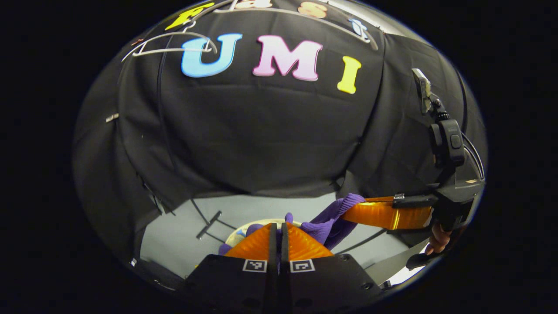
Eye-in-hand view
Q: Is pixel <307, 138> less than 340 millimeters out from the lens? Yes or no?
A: No
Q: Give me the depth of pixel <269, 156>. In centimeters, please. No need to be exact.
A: 83 centimeters
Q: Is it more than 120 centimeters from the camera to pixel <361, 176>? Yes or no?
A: No
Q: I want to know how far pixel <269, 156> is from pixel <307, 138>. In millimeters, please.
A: 258 millimeters
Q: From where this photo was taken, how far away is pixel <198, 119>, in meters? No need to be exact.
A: 0.58 meters
